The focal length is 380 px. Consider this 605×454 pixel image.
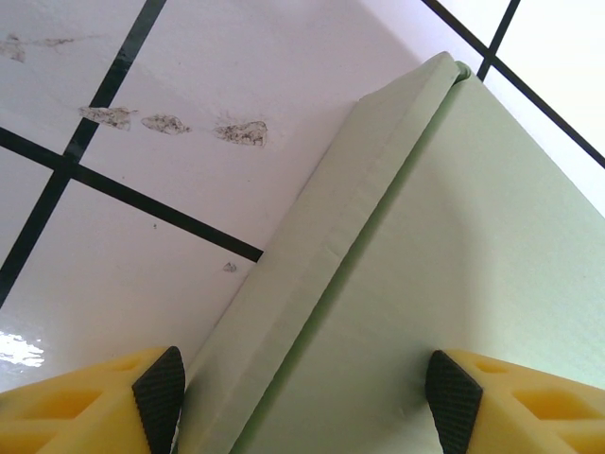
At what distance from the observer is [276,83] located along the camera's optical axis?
108mm

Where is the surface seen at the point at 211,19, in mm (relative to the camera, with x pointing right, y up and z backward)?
(-24, 56, -99)

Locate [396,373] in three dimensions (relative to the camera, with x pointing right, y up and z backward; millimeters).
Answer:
(22, -33, -86)

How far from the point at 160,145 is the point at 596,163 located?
177mm

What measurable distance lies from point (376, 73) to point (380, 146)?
51 mm

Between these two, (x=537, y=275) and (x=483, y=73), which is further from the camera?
(x=483, y=73)

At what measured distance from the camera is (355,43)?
115 mm

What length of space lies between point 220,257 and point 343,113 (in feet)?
0.19

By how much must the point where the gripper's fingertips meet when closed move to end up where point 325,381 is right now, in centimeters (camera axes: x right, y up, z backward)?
(0.4, 0.2, 1.5)

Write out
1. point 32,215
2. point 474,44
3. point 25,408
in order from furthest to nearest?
point 474,44 → point 32,215 → point 25,408

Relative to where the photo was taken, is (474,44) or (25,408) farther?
(474,44)

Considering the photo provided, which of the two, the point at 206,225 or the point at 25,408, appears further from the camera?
the point at 206,225

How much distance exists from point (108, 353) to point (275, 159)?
0.229ft

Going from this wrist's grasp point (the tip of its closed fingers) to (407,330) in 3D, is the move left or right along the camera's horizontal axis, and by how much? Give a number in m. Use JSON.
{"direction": "right", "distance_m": 0.023}

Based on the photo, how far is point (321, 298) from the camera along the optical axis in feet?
0.26

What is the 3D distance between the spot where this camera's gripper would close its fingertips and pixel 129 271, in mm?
52

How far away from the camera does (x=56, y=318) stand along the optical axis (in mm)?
93

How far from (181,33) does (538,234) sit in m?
0.11

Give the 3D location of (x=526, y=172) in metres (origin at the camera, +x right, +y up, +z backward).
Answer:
(0.057, 0.014, -0.094)

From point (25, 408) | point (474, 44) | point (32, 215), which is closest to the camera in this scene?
point (25, 408)

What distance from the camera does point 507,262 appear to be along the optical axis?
0.309ft

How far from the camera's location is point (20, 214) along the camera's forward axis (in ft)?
0.29

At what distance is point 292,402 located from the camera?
0.251 ft

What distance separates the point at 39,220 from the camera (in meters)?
0.09

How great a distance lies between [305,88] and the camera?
111mm

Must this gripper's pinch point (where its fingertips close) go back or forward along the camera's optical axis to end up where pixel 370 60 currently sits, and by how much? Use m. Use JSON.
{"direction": "forward", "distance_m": 0.024}
